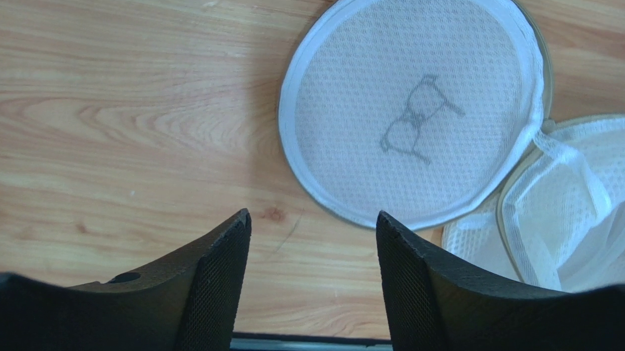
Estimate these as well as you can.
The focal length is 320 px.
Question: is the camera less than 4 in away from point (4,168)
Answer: no

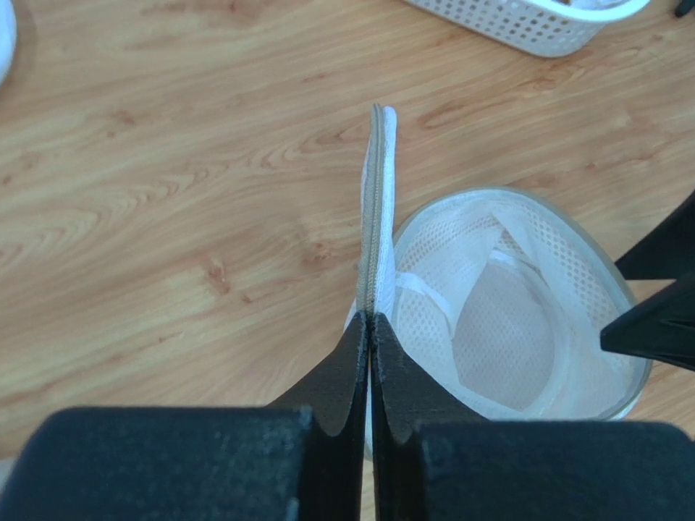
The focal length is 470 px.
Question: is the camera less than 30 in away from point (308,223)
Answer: yes

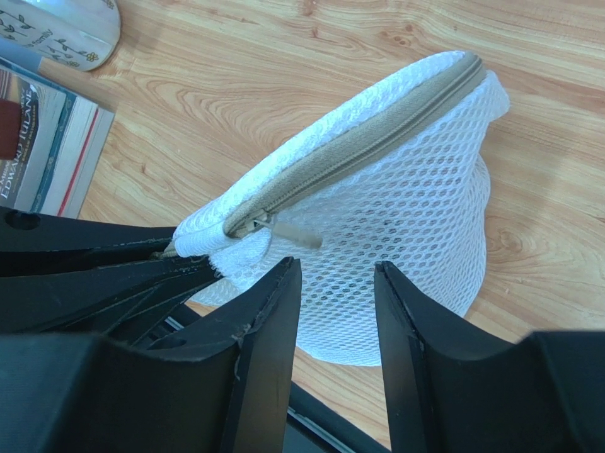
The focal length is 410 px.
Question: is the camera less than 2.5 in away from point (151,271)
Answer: no

